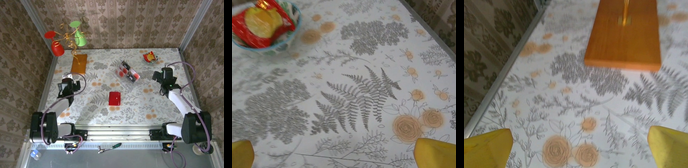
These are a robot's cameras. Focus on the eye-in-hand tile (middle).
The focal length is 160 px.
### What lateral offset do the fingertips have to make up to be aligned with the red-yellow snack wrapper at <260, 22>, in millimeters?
120 mm to the left

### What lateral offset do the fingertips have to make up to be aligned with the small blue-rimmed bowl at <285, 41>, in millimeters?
75 mm to the left

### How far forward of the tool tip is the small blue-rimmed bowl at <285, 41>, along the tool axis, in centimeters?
Roughly 20 cm

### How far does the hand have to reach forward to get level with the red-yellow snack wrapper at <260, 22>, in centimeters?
Roughly 22 cm

